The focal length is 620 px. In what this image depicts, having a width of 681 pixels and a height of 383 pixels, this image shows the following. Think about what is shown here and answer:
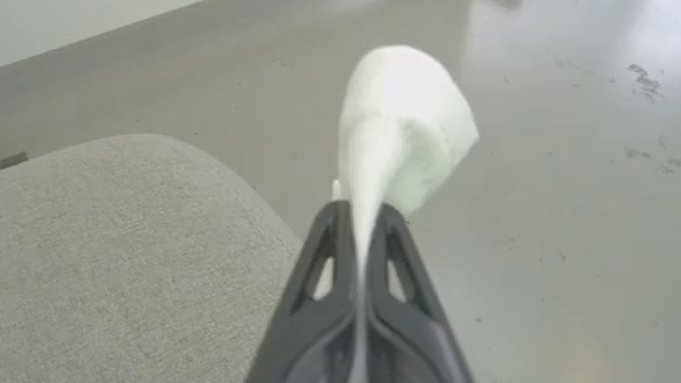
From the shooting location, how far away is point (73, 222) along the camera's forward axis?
39.6 centimetres

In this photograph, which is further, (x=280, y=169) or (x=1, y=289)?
(x=280, y=169)

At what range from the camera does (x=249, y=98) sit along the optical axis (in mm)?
1052

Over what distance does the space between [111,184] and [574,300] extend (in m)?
0.569

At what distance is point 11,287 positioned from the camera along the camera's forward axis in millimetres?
355

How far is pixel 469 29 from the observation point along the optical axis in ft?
3.871

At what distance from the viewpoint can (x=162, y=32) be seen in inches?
47.71

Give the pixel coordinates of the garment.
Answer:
(407, 126)

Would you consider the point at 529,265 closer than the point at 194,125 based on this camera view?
Yes

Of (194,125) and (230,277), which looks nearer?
(230,277)

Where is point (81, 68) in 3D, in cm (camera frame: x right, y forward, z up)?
(-47.9, 113.2, 22.7)

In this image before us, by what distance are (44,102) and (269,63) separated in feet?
1.296

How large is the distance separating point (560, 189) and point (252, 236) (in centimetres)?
61.1

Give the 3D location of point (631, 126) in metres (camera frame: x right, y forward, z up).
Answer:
(0.455, 0.969, 0.102)

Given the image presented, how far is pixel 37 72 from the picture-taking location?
1131 mm

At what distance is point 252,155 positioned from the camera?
94.8cm

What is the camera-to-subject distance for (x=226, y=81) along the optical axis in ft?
3.566

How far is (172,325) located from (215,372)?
0.039m
